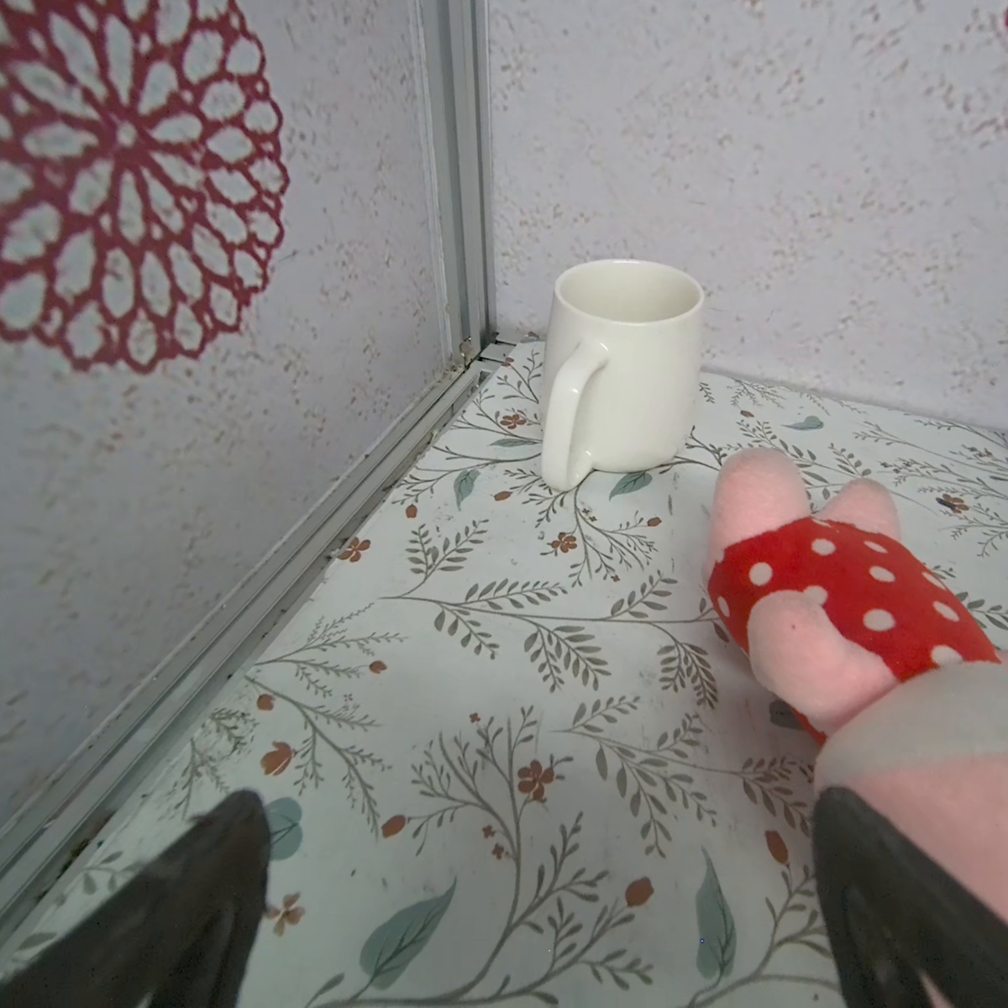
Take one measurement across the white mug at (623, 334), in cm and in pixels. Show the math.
Physical size ≈ 11.6 cm
Edge pixels: (616, 472), (627, 259)
Size in pixels = √((627 − 616)² + (472 − 259)²) = 213 px
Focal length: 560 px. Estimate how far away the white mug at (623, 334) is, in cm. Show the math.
Depth = focal length × physical size ÷ size in pixels = 560 × 11.6 ÷ 213 = 30.5 cm
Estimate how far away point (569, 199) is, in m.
0.417
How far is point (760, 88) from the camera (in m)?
0.341
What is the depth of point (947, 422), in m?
0.371
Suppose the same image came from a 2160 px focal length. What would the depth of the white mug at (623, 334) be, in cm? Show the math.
Depth = focal length × physical size ÷ size in pixels = 2160 × 11.6 ÷ 213 = 117.6 cm
